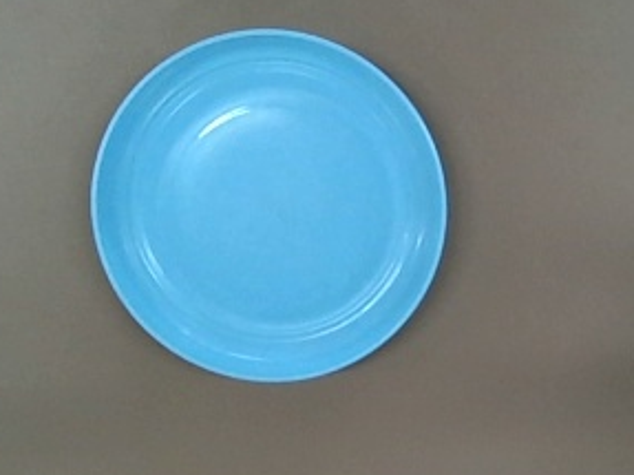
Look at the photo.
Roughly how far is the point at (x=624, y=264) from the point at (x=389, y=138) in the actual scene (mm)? Roughly 159 millimetres in a straight line.
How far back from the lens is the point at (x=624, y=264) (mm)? Roughly 496 millimetres.
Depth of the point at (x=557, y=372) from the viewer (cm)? About 50.9 centimetres from the camera.
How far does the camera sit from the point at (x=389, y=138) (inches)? It's roughly 19.3 inches from the lens.
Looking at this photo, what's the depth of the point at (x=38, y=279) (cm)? That's 52.8 centimetres.
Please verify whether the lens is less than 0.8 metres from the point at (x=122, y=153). yep
